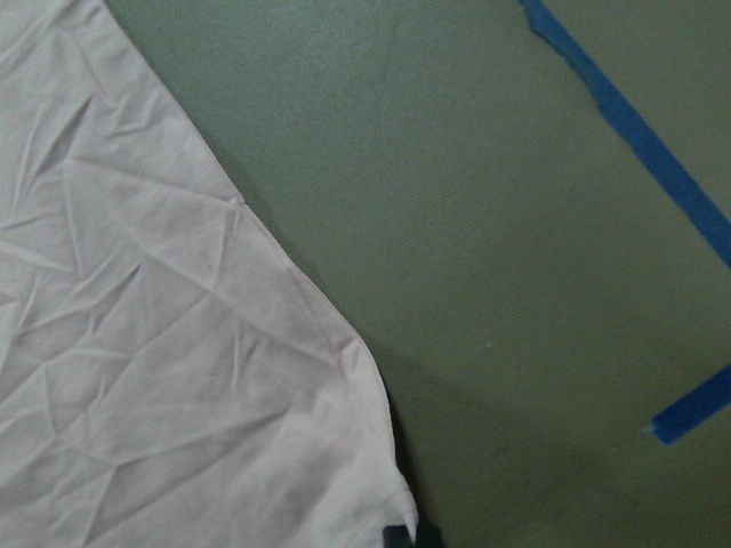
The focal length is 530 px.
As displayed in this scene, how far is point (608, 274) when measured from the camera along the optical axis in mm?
186

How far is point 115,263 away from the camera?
211 mm

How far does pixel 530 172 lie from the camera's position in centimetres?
19.3

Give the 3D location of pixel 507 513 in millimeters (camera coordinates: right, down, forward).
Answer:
(48, 83, 181)

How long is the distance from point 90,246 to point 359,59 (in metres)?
0.131

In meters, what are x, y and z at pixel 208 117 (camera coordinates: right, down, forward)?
(-0.064, -0.063, 0.213)

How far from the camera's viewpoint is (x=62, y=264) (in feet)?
0.701

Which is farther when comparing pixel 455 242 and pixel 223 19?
pixel 223 19

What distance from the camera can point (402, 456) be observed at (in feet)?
0.617

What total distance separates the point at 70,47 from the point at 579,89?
0.208 metres

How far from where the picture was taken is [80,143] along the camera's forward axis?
21.8cm

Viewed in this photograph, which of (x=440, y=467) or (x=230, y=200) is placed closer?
(x=440, y=467)

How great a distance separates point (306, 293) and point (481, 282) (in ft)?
0.213

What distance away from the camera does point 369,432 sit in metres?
0.189

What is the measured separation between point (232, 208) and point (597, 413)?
15.3 cm

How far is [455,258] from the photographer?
0.635 ft

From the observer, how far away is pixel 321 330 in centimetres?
19.7

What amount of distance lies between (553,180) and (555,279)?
0.118 feet

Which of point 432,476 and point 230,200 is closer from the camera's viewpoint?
point 432,476

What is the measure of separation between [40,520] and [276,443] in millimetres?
99

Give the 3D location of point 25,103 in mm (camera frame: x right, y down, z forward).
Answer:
(-145, -72, 224)
